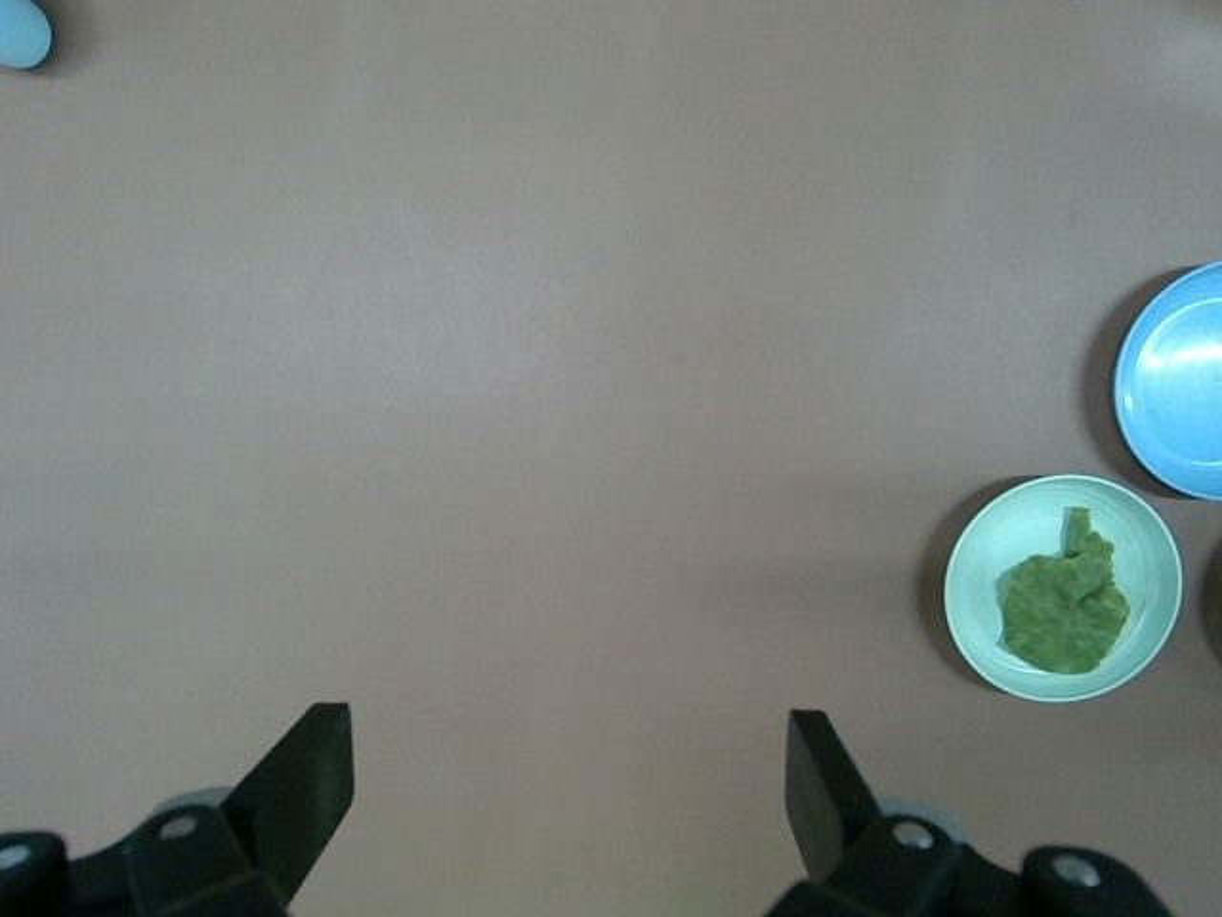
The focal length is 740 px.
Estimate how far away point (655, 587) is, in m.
0.664
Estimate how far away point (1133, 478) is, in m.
0.639
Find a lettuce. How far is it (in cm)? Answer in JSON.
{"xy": [1062, 604], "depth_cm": 63.2}
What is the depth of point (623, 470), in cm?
65.5
